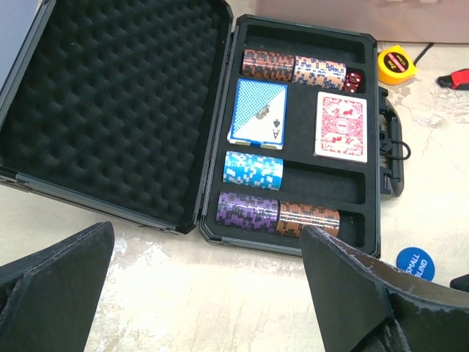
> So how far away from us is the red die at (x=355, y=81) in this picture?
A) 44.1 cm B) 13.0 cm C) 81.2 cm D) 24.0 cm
A)
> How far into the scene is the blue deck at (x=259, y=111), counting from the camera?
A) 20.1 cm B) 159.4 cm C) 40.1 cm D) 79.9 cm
C)
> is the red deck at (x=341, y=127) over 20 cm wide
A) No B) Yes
A)
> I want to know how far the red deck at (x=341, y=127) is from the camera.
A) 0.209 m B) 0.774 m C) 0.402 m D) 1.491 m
C)
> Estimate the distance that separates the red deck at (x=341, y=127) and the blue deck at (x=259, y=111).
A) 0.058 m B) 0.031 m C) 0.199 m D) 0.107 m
D)
